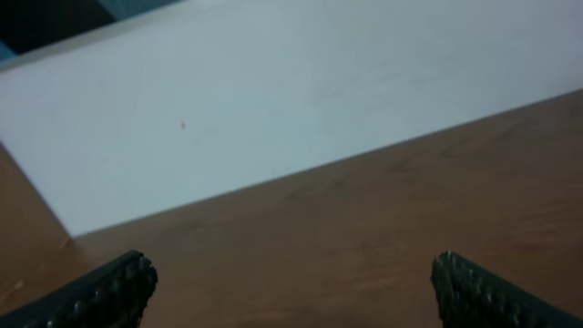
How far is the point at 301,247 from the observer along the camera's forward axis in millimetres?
413

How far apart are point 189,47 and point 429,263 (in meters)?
0.516

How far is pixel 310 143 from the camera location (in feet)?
2.041

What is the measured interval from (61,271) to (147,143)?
282 millimetres

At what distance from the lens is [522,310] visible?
61 mm

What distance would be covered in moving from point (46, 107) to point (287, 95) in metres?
0.460

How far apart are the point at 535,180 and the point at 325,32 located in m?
0.407

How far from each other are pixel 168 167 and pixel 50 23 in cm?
34.6

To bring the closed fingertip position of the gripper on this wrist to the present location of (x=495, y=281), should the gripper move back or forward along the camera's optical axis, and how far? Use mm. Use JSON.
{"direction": "back", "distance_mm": 24}

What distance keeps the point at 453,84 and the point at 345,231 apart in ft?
1.310

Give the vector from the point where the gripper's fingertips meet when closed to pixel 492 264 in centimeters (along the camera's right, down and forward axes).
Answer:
(20.6, 7.0, 20.7)

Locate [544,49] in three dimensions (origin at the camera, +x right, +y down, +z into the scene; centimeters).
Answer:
(49.5, -22.5, 57.9)

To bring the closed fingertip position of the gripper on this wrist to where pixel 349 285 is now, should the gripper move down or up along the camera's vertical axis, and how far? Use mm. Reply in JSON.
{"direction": "down", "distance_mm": 103}

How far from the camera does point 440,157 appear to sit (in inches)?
20.78

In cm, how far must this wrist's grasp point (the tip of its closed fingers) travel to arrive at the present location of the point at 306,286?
27.5

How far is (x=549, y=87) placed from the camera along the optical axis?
60.8 cm

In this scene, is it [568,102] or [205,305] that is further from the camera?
[568,102]

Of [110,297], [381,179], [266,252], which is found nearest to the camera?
[110,297]

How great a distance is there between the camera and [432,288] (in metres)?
0.298

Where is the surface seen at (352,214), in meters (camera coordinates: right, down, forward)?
(0.089, 0.077, 0.448)

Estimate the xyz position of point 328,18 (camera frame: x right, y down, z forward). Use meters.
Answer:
(0.063, -0.265, 0.539)

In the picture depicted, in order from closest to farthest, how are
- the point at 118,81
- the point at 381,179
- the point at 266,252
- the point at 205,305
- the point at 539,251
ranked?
the point at 539,251, the point at 205,305, the point at 266,252, the point at 381,179, the point at 118,81

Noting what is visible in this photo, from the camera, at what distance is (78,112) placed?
0.567m

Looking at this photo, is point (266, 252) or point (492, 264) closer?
point (492, 264)

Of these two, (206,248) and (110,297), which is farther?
(206,248)

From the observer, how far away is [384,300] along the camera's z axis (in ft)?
0.989

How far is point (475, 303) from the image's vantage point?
0.248 feet
